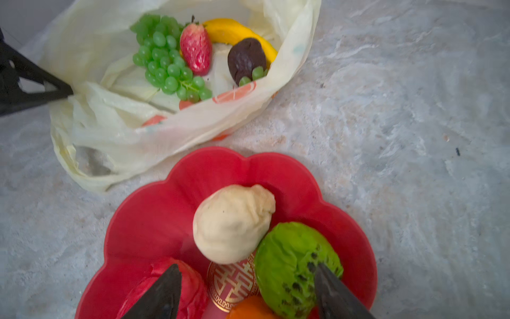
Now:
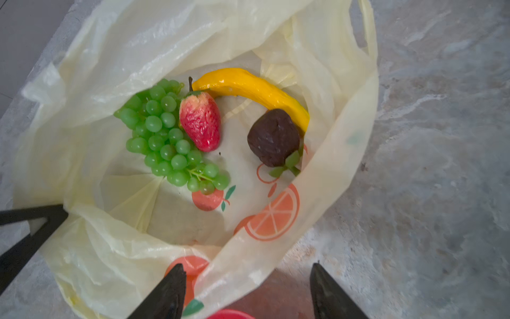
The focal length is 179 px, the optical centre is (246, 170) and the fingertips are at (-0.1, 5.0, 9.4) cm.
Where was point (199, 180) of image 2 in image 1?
[187, 89]
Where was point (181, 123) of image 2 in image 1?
[181, 47]
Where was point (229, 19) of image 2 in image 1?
out of view
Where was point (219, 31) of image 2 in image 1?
out of view
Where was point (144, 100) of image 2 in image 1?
[155, 23]
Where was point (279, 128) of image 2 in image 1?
[250, 48]
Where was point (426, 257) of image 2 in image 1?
[368, 140]
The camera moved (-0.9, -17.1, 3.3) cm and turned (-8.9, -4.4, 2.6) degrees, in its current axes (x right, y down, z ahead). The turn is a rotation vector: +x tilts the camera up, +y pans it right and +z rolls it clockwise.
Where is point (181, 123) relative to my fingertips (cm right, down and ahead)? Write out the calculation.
Match in image 1: (181, 47)
Lens distortion: small
Without the rotation = (181, 47) rotated by (8.9, 4.4, -2.6) degrees = (182, 9)
Parallax in y = 9 - 123 = -114 px
Pixels from centre = 9 - 170 = -161 px
Depth = (focal length × move down - pixels from centre × move ahead) / parallax = (179 × (-17.1) - (-161) × 3.3) / (-114) = (-3060.9 - (-531.3)) / (-114) = -2529.6 / (-114) = 22.2 cm
Right of the camera ≈ -8.0 cm
Down from the camera ≈ -5.5 cm
Offset = (right, down, depth) - fingertips = (-8.0, -5.5, 22.2) - (-0.1, 5.0, 9.4) = (-7.9, -10.5, 12.8) cm
Between the fingers? no
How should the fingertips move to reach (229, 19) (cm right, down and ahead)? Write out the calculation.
Match in image 1: out of view, so can't triangulate
Estimated depth ≈ 12.5 cm
Right of the camera ≈ -1.1 cm
Down from the camera ≈ -9.9 cm
Offset = (right, down, depth) - fingertips = (-1.1, -9.9, 12.5) - (-0.1, 5.0, 9.4) = (-1.0, -14.9, 3.1) cm
Between the fingers? no
